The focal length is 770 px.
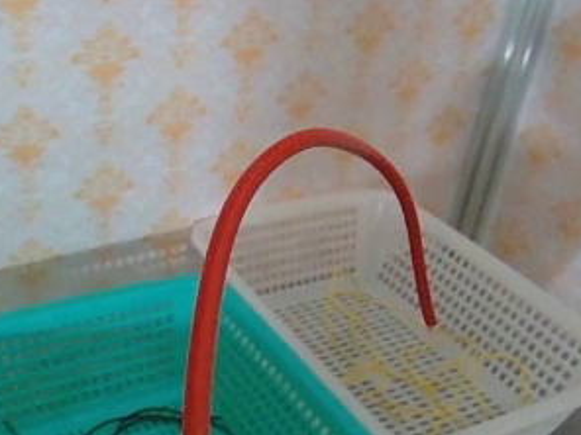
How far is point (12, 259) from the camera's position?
66.8 cm

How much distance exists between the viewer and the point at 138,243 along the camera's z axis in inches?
29.35

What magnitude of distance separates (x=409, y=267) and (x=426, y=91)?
7.76 inches

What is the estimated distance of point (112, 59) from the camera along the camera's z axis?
643 mm

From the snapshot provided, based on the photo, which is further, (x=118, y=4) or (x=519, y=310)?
(x=519, y=310)

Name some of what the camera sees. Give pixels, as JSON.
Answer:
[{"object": "red cable", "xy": [199, 398]}]

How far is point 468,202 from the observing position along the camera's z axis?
3.281 ft

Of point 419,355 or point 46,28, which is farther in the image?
point 419,355

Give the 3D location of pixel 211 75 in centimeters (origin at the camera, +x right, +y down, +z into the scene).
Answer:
(-7.3, -12.8, 71.0)

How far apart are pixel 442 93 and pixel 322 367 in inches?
16.66

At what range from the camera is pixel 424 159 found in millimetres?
943

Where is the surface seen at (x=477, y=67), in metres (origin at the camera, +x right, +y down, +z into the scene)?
(0.209, -0.168, 0.919)

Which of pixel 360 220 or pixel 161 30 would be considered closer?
pixel 161 30

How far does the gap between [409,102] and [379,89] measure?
52 millimetres

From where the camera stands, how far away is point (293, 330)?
2.629 feet

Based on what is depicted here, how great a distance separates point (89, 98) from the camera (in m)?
0.65

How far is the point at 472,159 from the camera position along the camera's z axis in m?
0.98

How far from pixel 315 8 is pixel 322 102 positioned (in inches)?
3.91
